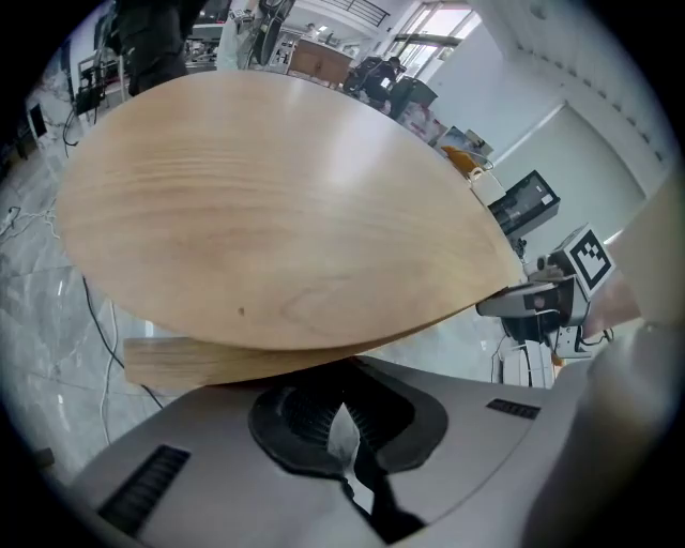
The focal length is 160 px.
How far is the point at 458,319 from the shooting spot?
2.918 feet

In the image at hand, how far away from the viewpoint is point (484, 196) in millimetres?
413

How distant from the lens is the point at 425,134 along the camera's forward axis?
2.121 metres

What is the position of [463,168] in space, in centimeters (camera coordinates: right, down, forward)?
(138.4, -116.1, 139.4)

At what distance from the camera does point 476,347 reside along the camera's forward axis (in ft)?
2.853

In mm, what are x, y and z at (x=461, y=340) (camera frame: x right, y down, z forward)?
(740, 440, 818)

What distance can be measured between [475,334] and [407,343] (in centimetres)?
76.3

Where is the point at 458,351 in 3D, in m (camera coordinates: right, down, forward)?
(0.679, 0.478, 0.763)

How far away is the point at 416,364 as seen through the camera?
1.995 feet

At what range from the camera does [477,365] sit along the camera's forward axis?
0.801 m

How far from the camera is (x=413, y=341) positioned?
652 mm

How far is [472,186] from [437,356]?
76.2 cm

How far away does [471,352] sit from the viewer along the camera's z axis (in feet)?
2.691

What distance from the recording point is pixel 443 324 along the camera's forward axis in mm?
797
